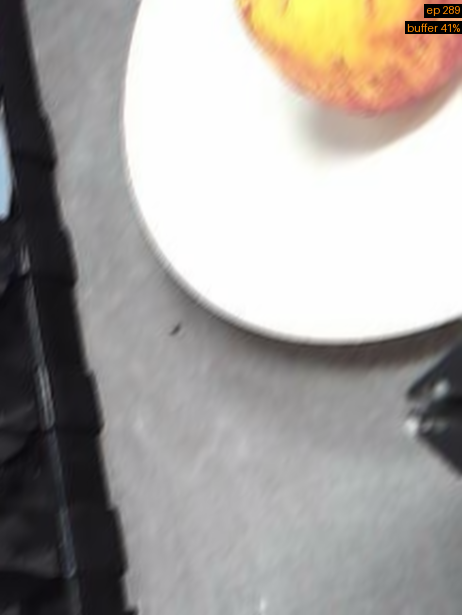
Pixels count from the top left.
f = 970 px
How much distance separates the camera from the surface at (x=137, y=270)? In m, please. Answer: 0.363
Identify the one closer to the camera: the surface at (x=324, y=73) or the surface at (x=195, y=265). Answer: surface at (x=324, y=73)
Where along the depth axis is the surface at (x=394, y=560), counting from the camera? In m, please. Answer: 0.268
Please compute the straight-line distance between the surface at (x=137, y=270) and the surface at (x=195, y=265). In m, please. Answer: 0.056
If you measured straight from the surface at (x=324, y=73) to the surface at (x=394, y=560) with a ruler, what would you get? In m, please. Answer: 0.135
